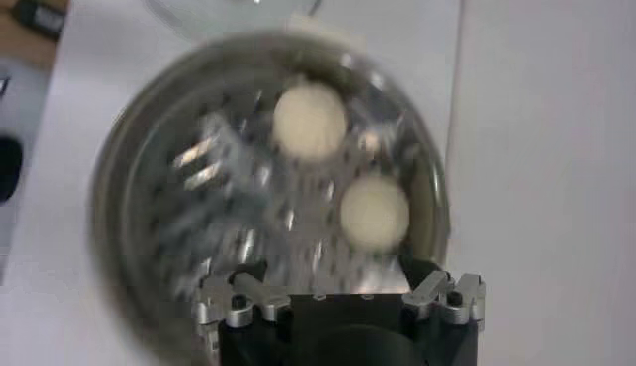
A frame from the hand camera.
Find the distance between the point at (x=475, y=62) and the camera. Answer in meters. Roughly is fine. 0.60
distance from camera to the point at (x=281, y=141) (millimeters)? 279
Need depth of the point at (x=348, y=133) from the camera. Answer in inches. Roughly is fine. 14
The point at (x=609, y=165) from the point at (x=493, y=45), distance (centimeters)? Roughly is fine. 35
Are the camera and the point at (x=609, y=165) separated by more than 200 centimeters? No
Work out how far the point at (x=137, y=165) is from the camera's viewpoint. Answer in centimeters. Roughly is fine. 28
